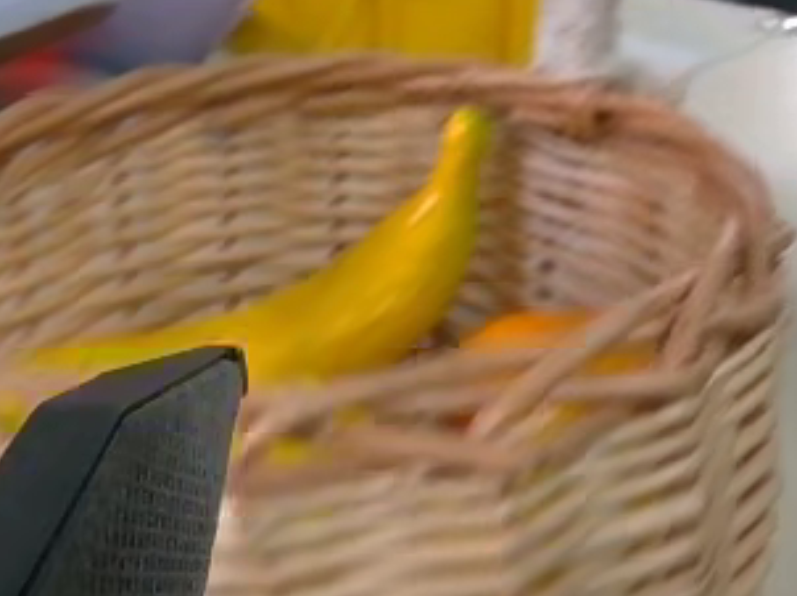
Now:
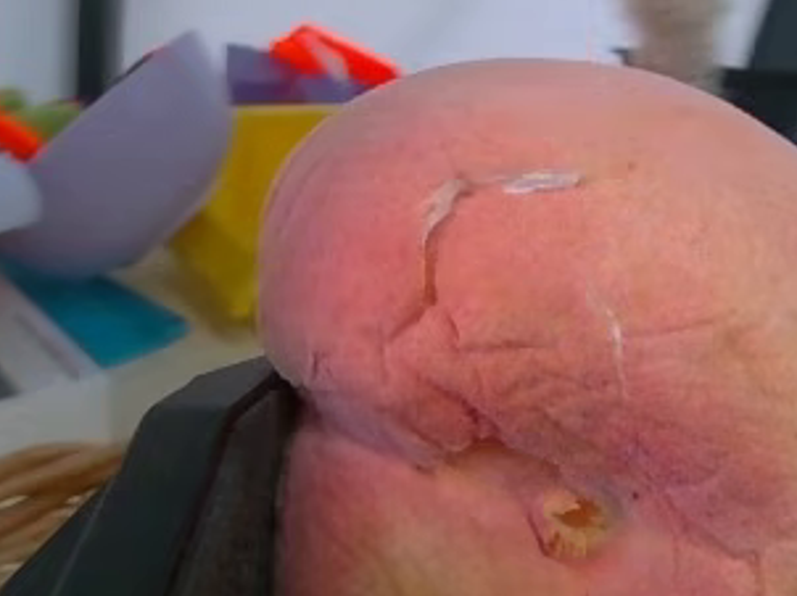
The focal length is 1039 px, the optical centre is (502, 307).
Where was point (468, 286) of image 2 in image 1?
out of view
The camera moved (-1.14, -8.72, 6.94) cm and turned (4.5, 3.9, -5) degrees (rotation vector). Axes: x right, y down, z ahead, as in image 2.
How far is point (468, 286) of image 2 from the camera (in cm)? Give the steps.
Same point in image 1: out of view, so can't triangulate
Estimated depth ~ 7.5 cm
